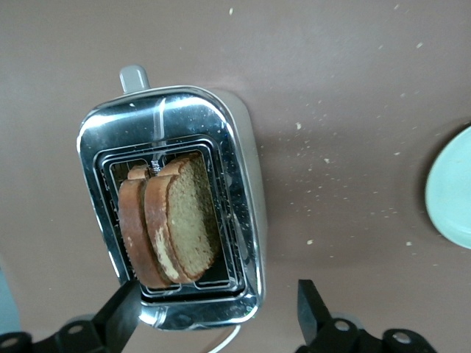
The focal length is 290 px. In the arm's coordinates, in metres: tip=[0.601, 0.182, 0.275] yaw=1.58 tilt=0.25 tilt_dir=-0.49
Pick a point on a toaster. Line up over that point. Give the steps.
Toaster: at (242, 184)
Where the gripper would land: (239, 214)
Gap right in the picture ≈ 0.002 m
Gap up in the picture ≈ 0.028 m
Picture right, in the arm's axes = (cos(yaw), sin(yaw)) = (cos(1.58), sin(1.58)) = (-0.009, 1.000)
Picture up, in the arm's axes = (-sin(yaw), cos(yaw)) = (-1.000, -0.009)
Move = gap right × picture right + gap up × picture up = 0.002 × (-0.009, 1.000) + 0.028 × (-1.000, -0.009) = (-0.028, 0.002) m
Target = tip + move = (0.601, 0.182) + (-0.028, 0.002) = (0.573, 0.184) m
Distance to move = √((-0.028)² + 0.002²) = 0.028 m
Lined up already (within 0.02 m)? 0.028 ≥ 0.02, so no
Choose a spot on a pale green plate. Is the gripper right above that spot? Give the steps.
Pale green plate: at (452, 187)
Where the gripper would land: (239, 214)
Gap right in the picture ≈ 0.287 m
Gap up in the picture ≈ -0.030 m (measured parallel to the ground, though from here the point appears above the landing spot)
Picture right, in the arm's axes = (cos(yaw), sin(yaw)) = (cos(1.58), sin(1.58)) = (-0.009, 1.000)
Picture up, in the arm's axes = (-sin(yaw), cos(yaw)) = (-1.000, -0.009)
Move = gap right × picture right + gap up × picture up = 0.287 × (-0.009, 1.000) + (-0.030) × (-1.000, -0.009) = (0.027, 0.287) m
Target = tip + move = (0.601, 0.182) + (0.027, 0.287) = (0.628, 0.469) m
Distance to move = √(0.027² + 0.287²) = 0.288 m
Lined up (within 0.02 m)? 0.288 ≥ 0.02, so no
